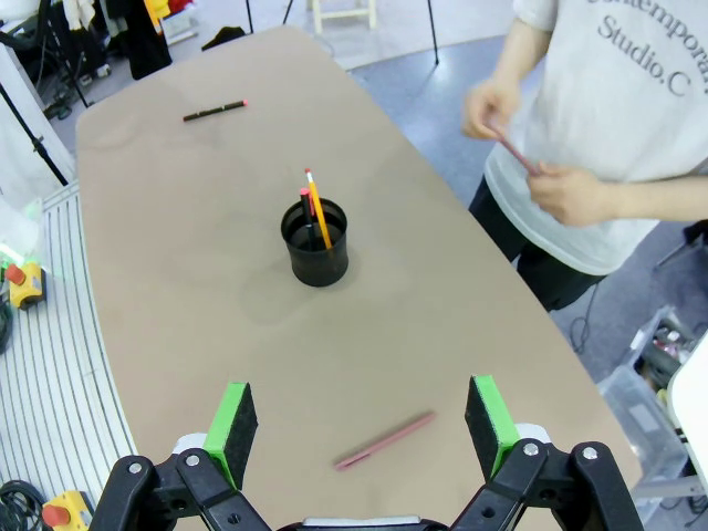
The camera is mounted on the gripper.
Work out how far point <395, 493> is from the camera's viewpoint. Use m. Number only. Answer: 0.438
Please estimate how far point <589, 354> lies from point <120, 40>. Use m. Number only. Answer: 2.520
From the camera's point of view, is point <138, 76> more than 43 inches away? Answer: yes
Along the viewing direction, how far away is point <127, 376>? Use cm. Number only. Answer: 50.0
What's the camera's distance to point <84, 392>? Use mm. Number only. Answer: 611
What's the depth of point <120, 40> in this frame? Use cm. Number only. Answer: 142.6
